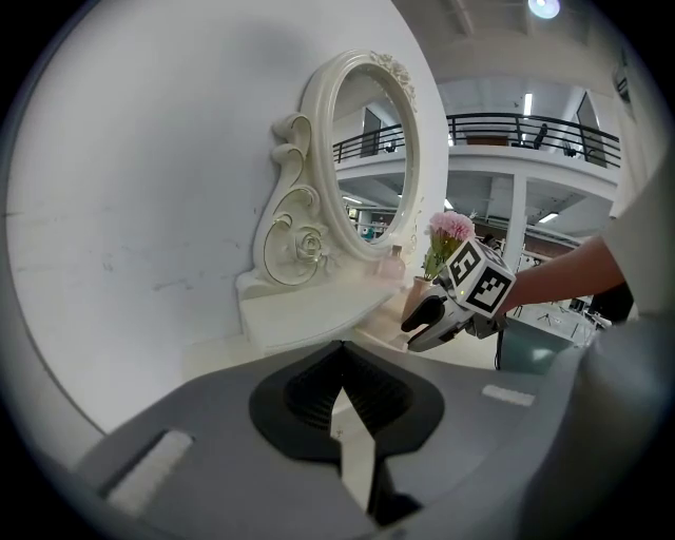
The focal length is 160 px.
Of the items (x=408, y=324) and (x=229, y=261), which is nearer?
(x=229, y=261)

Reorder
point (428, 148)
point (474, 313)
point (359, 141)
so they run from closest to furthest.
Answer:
point (474, 313) → point (428, 148) → point (359, 141)

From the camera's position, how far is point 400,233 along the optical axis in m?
0.555

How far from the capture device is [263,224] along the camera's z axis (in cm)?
24.4

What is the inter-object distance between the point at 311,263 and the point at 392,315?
0.280 m

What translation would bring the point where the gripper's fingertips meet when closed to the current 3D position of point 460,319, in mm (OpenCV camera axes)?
(162, 19, 77)

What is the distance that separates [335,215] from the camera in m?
0.317

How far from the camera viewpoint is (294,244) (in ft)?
0.884

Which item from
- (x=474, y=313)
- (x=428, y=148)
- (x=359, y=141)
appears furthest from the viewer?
(x=359, y=141)

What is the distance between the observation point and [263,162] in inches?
9.18

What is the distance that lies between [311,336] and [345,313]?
0.081 m

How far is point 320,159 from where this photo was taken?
0.253 m

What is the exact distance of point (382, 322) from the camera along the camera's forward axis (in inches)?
15.83

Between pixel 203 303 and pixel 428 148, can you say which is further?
pixel 428 148

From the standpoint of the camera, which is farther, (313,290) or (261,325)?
(313,290)

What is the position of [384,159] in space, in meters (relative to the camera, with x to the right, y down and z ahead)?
(1.052, -2.556, 3.266)

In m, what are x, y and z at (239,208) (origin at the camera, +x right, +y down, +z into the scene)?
(-0.167, -0.100, 0.232)

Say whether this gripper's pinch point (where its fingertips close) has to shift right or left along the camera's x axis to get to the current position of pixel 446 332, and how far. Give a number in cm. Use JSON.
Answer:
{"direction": "right", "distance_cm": 15.5}

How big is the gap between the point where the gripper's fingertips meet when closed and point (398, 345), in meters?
0.265

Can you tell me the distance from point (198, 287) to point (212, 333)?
9.4 cm

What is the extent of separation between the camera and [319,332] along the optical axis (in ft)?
0.653

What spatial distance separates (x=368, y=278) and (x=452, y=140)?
4039mm

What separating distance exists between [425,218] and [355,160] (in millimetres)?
3957

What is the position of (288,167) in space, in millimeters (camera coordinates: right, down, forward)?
(-88, -173, 239)

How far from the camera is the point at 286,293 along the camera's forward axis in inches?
11.60

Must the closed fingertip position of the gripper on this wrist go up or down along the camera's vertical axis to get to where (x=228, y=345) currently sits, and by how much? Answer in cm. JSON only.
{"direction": "down", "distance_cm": 9.2}

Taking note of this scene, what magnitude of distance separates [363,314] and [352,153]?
479.6cm
